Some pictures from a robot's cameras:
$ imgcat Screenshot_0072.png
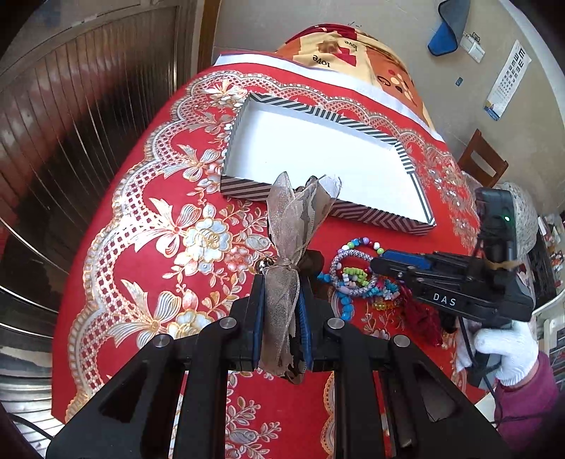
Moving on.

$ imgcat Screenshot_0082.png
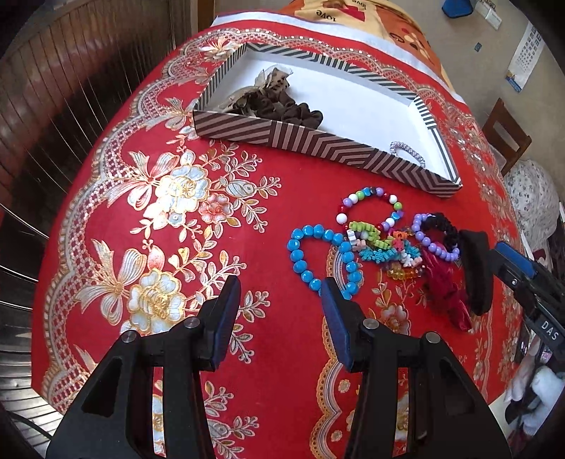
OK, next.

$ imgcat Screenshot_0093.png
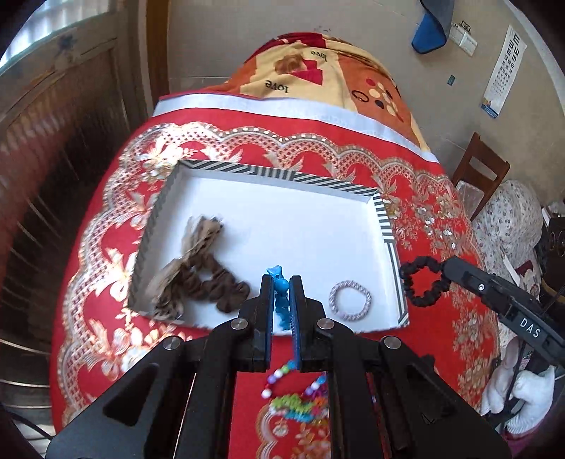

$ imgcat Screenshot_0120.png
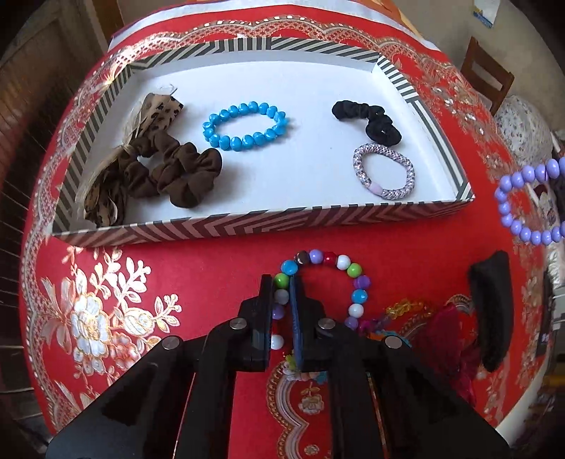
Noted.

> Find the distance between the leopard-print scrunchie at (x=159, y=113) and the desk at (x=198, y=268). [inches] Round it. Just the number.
5
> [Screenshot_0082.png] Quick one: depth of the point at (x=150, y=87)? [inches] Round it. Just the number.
9
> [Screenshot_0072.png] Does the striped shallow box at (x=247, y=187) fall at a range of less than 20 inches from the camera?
yep
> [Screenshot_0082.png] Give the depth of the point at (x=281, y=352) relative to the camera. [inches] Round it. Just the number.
6
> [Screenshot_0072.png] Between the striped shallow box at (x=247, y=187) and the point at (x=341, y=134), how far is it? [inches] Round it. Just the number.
11
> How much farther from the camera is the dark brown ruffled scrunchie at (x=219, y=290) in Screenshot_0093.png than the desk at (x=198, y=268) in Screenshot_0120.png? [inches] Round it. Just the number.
4
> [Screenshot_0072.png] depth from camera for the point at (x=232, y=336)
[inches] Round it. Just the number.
3
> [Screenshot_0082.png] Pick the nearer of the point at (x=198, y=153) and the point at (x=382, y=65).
point at (x=198, y=153)
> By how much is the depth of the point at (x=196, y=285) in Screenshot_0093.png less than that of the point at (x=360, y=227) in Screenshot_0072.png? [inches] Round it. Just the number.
3
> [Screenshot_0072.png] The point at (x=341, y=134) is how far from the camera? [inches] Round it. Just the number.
16
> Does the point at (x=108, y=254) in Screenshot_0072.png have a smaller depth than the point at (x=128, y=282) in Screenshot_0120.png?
nope
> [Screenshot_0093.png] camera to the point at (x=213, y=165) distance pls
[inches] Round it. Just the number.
12
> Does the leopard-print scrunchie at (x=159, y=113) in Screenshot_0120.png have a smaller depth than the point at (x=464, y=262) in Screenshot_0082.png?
yep
